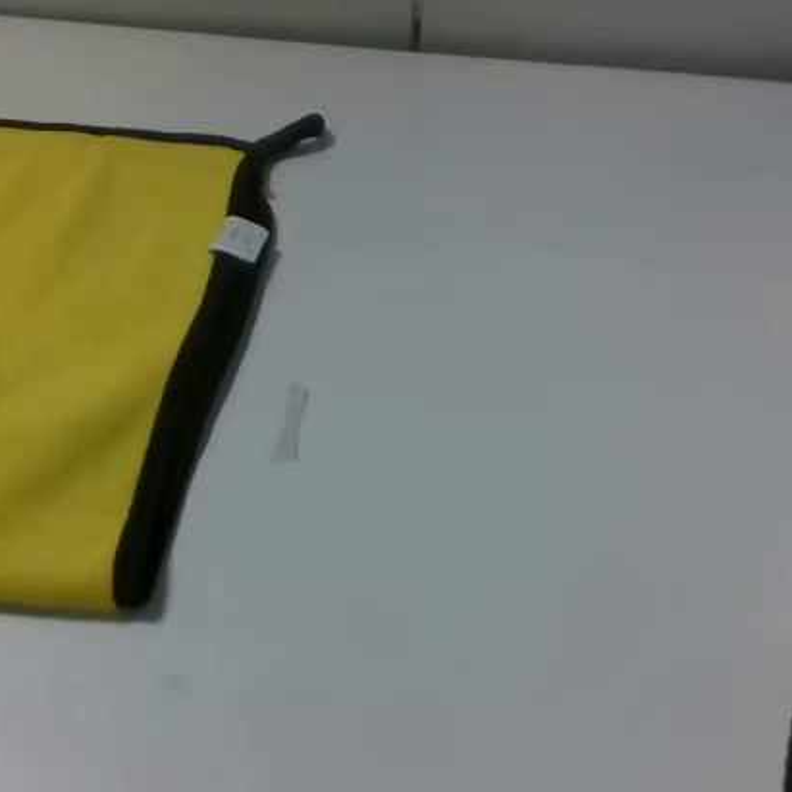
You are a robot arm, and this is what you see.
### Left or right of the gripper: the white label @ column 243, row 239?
Left.

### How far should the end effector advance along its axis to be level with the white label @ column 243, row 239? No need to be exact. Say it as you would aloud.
Forty-one centimetres.

